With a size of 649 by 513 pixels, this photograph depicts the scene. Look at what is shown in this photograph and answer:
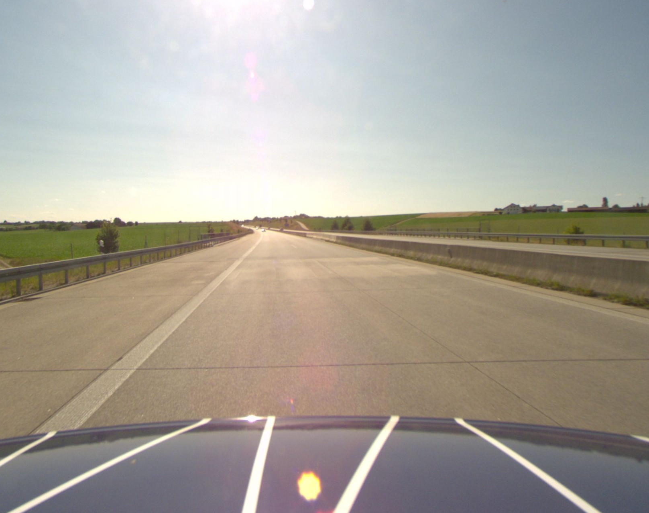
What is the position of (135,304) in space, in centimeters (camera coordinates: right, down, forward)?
(-449, 114, 811)

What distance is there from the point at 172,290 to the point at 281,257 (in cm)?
1058

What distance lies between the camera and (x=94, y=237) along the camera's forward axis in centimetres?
2501

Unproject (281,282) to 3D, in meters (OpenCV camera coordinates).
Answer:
(-1.41, 0.79, 11.26)

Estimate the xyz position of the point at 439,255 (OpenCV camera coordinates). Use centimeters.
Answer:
(449, -6, 1571)

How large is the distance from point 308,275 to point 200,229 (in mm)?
29456

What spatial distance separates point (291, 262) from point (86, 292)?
9.25m

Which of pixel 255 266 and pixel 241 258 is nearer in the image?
pixel 255 266

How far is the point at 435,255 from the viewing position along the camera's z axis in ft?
52.7

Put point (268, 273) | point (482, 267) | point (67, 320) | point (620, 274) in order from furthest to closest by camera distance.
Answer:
point (268, 273) → point (482, 267) → point (620, 274) → point (67, 320)

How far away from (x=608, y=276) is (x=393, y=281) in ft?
15.0

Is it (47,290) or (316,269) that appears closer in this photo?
(47,290)

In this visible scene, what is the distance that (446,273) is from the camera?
1287 cm

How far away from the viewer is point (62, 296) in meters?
9.25

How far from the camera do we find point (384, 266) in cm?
1518

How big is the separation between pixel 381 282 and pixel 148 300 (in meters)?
6.49

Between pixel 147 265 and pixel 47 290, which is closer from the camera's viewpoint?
pixel 47 290

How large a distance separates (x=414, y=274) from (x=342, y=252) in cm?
1144

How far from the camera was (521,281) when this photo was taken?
1057cm

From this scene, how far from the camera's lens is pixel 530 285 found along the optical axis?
32.9ft

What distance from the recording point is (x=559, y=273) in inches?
377

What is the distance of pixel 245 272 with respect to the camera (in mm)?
14158

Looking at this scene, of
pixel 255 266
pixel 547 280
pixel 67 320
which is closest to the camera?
pixel 67 320
